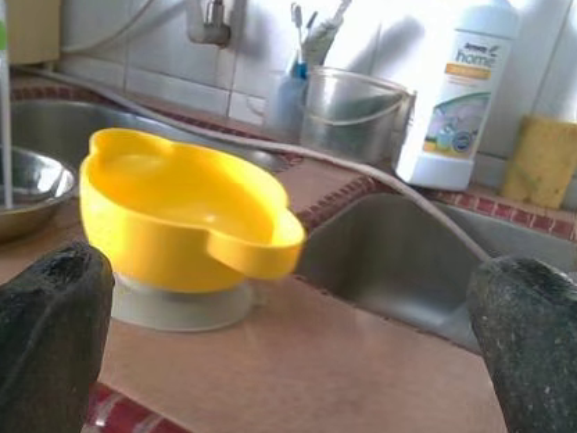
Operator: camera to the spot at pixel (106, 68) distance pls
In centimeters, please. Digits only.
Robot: 86.8
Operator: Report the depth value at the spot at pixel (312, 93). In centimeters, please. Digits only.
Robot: 63.2
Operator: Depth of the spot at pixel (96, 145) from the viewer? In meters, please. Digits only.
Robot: 0.304
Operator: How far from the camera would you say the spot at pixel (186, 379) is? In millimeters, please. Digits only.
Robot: 241
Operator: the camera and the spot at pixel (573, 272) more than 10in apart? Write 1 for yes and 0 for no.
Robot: 1
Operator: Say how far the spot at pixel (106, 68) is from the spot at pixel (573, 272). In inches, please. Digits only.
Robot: 27.6
